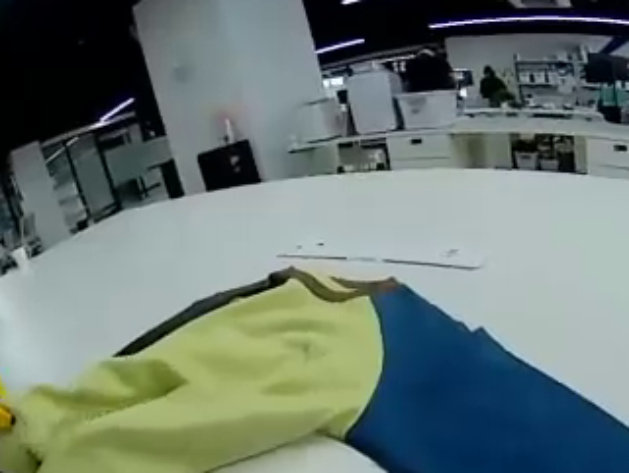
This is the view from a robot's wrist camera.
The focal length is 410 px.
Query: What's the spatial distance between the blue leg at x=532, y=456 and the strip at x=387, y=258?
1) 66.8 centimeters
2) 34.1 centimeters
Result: 2) 34.1 centimeters
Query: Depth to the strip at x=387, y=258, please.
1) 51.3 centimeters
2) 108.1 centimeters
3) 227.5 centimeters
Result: 1) 51.3 centimeters
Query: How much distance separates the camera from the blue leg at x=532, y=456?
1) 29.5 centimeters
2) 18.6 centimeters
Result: 2) 18.6 centimeters
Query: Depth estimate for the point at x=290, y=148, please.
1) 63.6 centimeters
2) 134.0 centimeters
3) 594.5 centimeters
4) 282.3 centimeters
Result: 4) 282.3 centimeters
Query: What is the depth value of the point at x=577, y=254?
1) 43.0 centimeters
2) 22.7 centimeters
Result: 1) 43.0 centimeters
